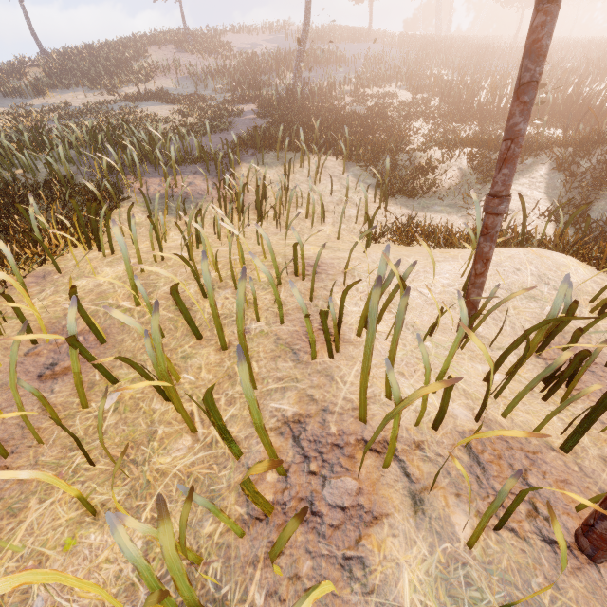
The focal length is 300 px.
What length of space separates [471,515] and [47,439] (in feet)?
10.7

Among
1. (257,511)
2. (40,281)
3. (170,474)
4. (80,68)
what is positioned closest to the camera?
(257,511)

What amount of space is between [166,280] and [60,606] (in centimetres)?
352

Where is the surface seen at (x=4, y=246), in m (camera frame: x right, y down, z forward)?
(-3.74, -0.72, 3.79)

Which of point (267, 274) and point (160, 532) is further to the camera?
point (267, 274)

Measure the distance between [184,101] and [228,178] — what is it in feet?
55.4

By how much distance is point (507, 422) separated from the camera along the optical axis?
100.0 inches

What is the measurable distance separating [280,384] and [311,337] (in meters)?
0.51

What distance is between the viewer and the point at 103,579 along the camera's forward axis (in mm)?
1762

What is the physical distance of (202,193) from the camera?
28.1ft

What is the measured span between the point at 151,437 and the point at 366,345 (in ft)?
6.36

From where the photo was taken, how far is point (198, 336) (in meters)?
3.32

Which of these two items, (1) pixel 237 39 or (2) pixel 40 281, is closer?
(2) pixel 40 281

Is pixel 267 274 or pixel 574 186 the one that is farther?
pixel 574 186

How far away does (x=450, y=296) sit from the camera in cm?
412

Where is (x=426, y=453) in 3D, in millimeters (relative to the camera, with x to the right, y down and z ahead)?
(847, 1037, 2094)

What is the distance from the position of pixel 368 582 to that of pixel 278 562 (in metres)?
0.49

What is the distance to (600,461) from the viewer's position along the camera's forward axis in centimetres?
239

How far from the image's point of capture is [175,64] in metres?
27.0

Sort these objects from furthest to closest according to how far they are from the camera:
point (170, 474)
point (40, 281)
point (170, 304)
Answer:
1. point (40, 281)
2. point (170, 304)
3. point (170, 474)

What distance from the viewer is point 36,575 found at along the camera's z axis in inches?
49.1

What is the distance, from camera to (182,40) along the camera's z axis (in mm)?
34969

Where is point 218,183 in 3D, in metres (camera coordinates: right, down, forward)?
(-2.53, -3.58, 9.05)
